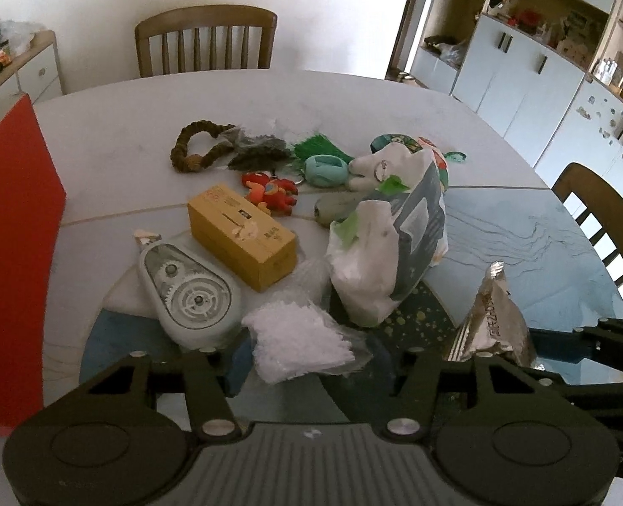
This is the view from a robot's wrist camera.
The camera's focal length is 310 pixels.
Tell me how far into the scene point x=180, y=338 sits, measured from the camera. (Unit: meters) I'd say 0.154 m.
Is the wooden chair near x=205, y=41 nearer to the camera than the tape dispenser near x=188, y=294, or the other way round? The tape dispenser is the nearer one.
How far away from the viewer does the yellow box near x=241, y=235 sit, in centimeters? Somewhere near 18.0 cm.
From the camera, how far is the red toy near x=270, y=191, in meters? 0.230 m.
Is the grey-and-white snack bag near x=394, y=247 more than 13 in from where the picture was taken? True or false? false
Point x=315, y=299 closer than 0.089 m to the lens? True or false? false
